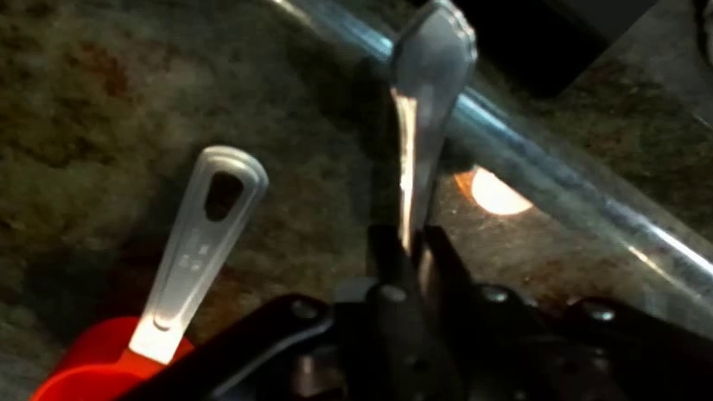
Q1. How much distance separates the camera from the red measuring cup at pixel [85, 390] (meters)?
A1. I'd say 0.195 m.

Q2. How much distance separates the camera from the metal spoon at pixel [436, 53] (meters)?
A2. I'd say 0.153 m.

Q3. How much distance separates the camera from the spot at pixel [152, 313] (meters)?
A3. I'd say 0.176 m.

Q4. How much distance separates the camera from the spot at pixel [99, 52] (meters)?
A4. I'd say 0.159 m.

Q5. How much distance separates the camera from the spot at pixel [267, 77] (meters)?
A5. I'd say 0.161 m.

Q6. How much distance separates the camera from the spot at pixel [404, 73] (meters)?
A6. I'd say 0.155 m.

